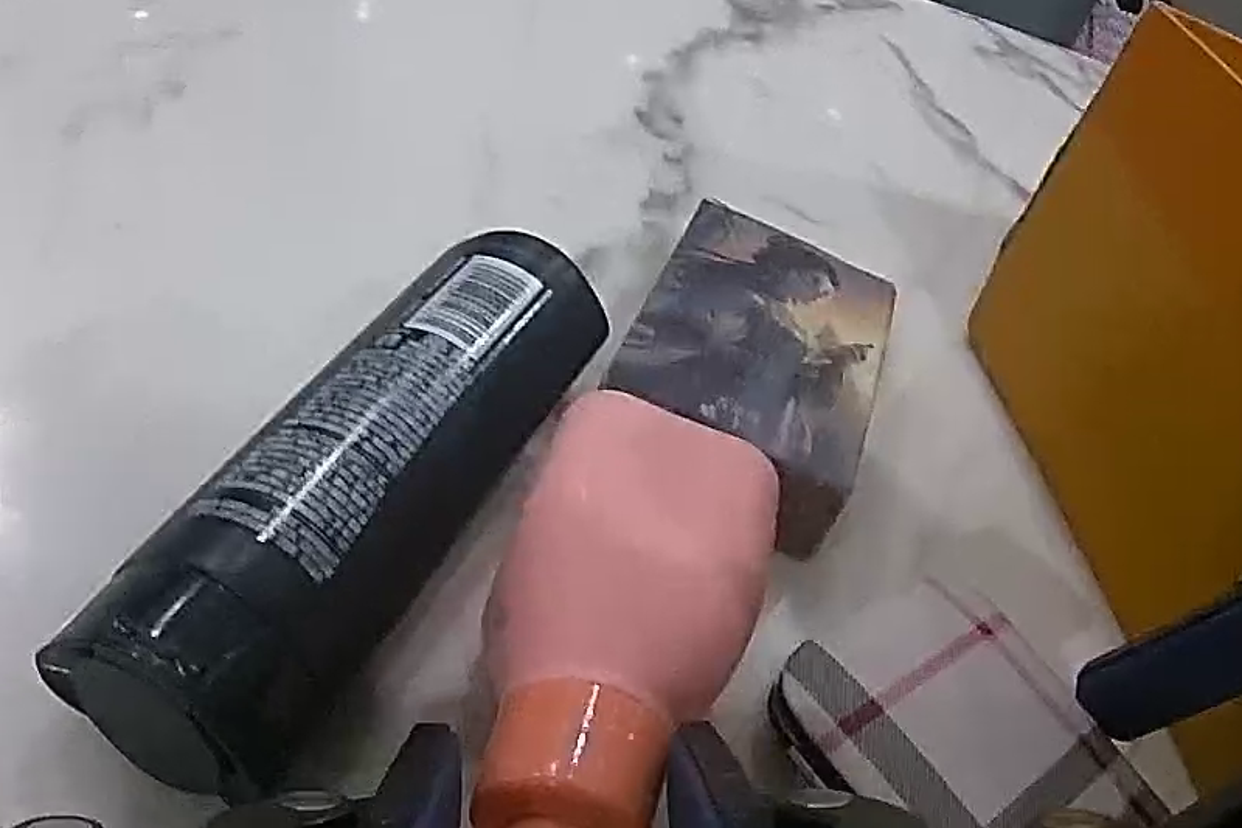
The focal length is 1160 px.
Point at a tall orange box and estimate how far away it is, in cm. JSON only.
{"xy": [1163, 375], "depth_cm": 25.0}
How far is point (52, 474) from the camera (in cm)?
20.2
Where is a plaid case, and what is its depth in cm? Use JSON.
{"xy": [930, 701], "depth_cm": 19.8}
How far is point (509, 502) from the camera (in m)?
0.229
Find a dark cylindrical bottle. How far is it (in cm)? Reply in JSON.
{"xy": [340, 499], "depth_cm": 17.9}
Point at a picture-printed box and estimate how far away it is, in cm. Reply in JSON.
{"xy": [775, 359], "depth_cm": 25.0}
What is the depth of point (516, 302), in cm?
22.4
